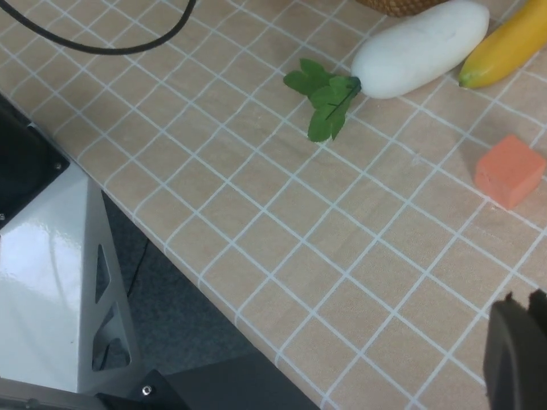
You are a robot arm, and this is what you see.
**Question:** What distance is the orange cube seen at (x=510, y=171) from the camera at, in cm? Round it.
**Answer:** approx. 37 centimetres

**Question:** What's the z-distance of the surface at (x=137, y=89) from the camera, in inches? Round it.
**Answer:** approx. 22 inches

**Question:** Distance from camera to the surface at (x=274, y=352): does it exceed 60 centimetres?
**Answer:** nope

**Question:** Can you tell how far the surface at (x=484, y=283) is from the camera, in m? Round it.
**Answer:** approx. 0.37 metres

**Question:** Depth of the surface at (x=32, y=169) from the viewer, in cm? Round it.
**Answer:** approx. 52 centimetres

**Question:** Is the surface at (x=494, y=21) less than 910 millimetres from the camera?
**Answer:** yep

